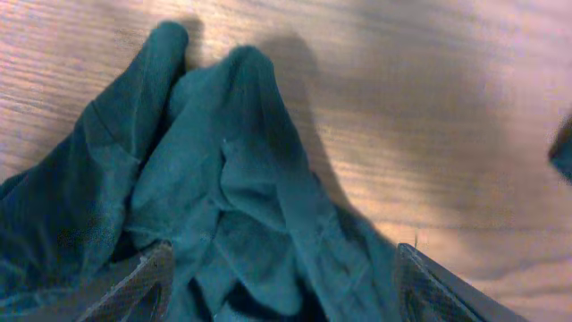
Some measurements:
Side of the rumpled garment at x=233, y=197 with respect to the end effector: left or right?
Options: left | right
left
How far in front of the end effector tip, along its axis, is the rumpled garment at x=233, y=197?
Options: 0.390 meters | 0.188 meters | 0.091 meters | 0.809 meters
0.091 meters
